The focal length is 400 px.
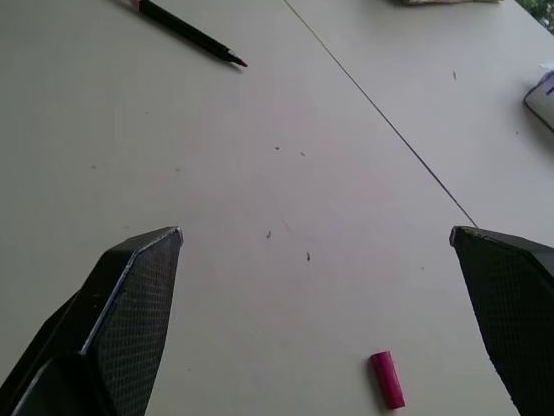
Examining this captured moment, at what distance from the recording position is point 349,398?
23.5 cm

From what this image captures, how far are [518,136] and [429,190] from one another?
0.523 ft

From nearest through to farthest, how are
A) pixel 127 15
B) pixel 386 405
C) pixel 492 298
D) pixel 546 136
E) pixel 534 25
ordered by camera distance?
pixel 492 298, pixel 386 405, pixel 127 15, pixel 546 136, pixel 534 25

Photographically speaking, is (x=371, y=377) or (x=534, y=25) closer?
(x=371, y=377)

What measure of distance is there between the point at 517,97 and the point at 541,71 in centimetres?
8.5

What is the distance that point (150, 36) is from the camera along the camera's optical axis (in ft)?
1.139

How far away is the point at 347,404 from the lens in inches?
9.16

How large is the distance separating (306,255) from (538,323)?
0.212 meters

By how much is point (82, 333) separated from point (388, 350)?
23.7 cm

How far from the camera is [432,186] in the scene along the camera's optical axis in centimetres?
36.3

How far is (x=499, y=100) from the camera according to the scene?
45.9 cm

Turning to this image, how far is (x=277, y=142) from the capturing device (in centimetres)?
33.3

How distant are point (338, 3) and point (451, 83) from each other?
16.0 cm

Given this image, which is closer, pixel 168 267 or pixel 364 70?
pixel 168 267

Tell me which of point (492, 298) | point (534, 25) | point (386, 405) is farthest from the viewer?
point (534, 25)

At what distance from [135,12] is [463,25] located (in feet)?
1.346

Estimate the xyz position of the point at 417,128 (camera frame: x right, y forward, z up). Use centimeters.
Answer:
(13.8, 39.5, 7.8)

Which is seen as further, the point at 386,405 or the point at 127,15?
the point at 127,15

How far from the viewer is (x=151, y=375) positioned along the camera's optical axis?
0.078m

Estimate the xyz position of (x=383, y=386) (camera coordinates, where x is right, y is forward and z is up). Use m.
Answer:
(0.065, 0.238, -0.108)

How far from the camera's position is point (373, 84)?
0.412 m

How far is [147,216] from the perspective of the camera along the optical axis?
0.843 ft

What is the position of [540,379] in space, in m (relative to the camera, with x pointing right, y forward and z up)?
(0.047, 0.070, -0.030)
